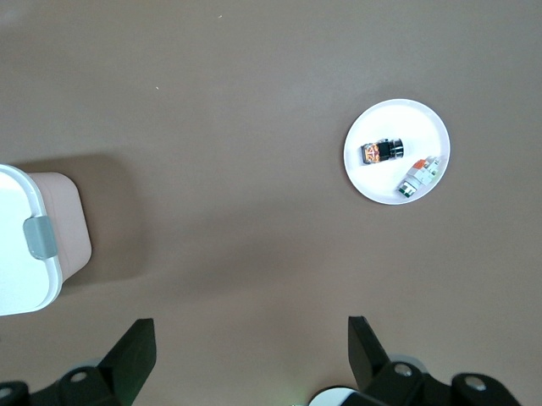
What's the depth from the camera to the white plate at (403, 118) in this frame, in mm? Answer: 579
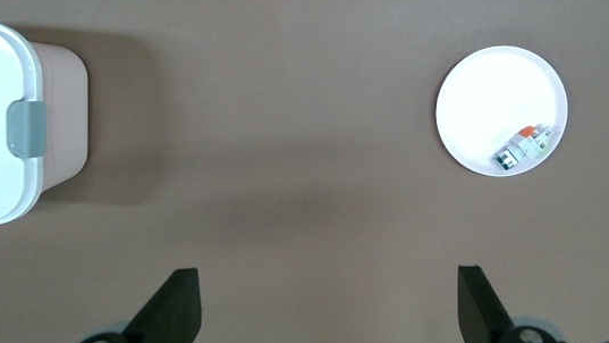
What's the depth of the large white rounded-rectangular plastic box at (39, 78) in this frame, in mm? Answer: 499
